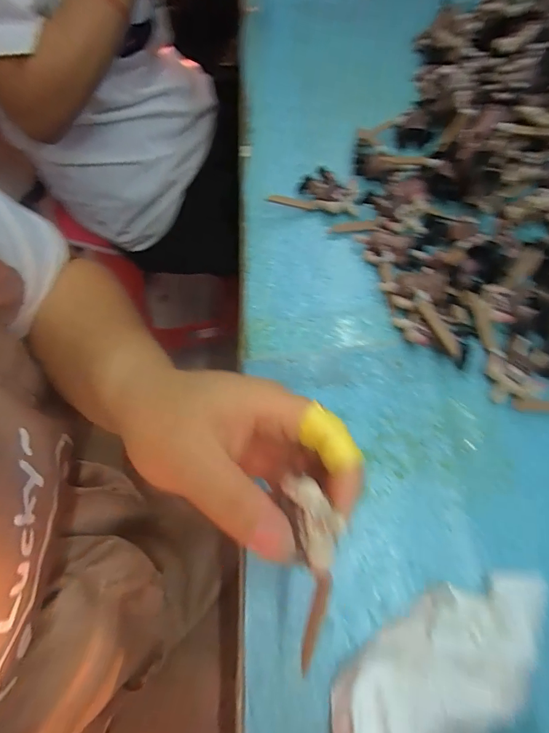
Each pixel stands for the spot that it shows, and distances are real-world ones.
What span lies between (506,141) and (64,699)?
0.54 m

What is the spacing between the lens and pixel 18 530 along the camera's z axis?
0.658 feet

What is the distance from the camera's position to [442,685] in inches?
8.17

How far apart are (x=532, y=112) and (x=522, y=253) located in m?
0.12

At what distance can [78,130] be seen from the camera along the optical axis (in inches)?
18.90

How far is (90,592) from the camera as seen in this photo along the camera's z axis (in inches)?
12.46

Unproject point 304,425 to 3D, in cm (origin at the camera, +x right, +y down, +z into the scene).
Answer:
(1.4, 2.4, 17.9)

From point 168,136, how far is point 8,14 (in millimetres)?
212

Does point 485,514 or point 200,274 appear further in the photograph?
point 200,274

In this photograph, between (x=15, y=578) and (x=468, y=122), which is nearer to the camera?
(x=15, y=578)

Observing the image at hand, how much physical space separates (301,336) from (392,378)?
0.07 metres

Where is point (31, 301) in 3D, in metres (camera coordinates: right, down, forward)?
(-0.161, -0.047, 0.286)

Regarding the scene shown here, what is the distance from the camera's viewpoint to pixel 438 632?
0.717ft

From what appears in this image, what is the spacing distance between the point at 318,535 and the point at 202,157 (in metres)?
0.58

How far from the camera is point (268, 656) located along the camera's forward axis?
0.23 metres

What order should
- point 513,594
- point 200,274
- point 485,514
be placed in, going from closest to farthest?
point 513,594 < point 485,514 < point 200,274

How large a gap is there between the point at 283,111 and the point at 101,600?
0.64m

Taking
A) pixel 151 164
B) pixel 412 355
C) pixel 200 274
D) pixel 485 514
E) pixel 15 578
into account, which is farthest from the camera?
pixel 200 274

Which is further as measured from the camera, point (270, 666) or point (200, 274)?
point (200, 274)

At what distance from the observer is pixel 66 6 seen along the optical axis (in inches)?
13.82

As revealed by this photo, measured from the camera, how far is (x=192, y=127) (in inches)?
21.76

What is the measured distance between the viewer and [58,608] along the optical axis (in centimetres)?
30.7

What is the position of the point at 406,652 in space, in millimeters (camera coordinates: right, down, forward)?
(68, 142, 215)
